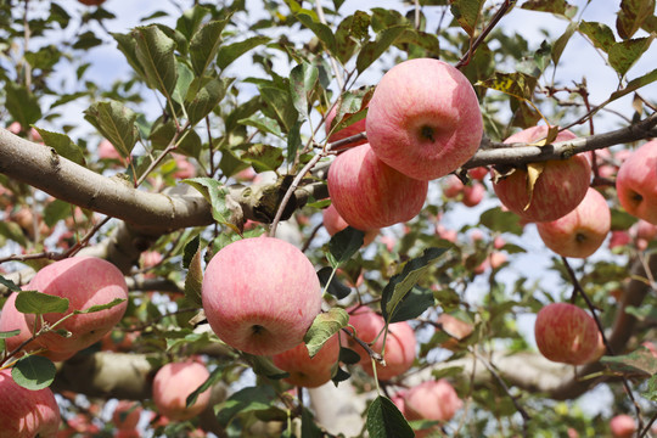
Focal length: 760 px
From the lens, the ripe apple at (425, 118) is about 52.2 cm away.
From the lens, the green leaf at (406, 282) is about 52.8 cm away.
Side to side, the width of the ripe apple at (425, 118) is about 8.3 cm.
The ripe apple at (425, 118) lies at a distance from the green leaf at (406, 282) of about 11.4 cm.
